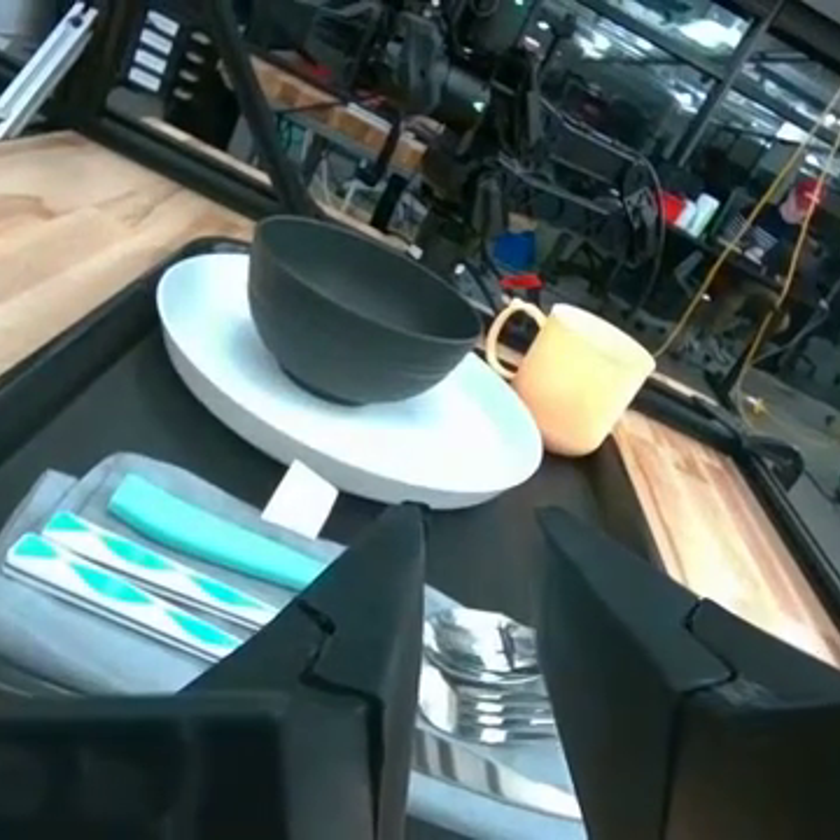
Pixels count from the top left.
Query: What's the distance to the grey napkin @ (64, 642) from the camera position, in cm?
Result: 23.5 cm
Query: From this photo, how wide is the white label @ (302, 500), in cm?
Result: 2.6 cm
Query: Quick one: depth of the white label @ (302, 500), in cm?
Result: 35.5 cm
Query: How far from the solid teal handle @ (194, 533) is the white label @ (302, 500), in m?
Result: 0.058 m
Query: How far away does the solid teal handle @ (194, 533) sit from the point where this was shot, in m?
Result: 0.310 m
